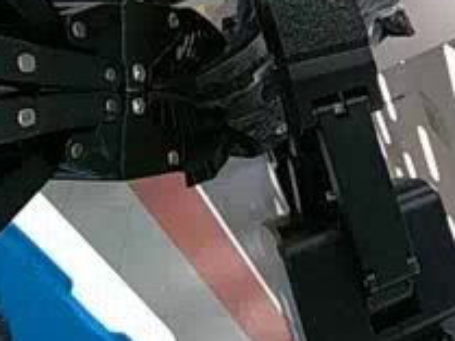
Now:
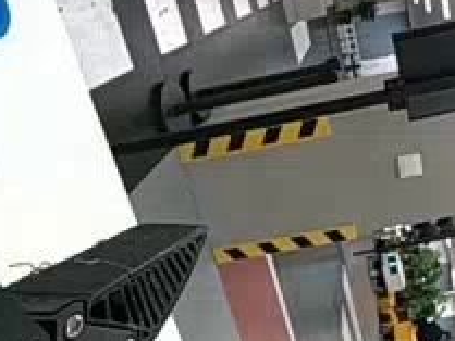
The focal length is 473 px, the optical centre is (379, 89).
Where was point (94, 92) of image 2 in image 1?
out of view
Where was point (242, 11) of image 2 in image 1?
out of view
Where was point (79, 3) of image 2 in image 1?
out of view
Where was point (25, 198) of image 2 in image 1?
out of view
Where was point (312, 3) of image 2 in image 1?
out of view
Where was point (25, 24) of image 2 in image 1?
out of view
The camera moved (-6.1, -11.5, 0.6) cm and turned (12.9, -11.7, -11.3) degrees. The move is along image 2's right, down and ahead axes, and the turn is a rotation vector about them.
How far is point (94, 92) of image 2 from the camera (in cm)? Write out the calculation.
Match in image 1: out of view, so can't triangulate
Estimated depth: about 181.6 cm
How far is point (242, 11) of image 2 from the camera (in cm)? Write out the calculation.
Match in image 1: out of view, so can't triangulate
Estimated depth: about 424.6 cm
